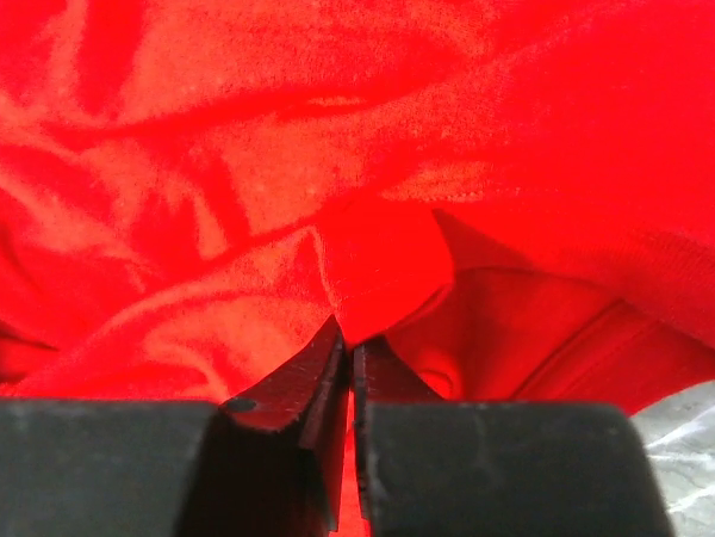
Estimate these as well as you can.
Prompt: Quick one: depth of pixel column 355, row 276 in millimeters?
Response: 133 mm.

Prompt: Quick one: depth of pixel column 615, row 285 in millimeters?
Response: 124 mm.

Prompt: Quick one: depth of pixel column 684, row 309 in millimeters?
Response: 118 mm.

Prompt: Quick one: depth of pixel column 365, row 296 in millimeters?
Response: 129 mm.

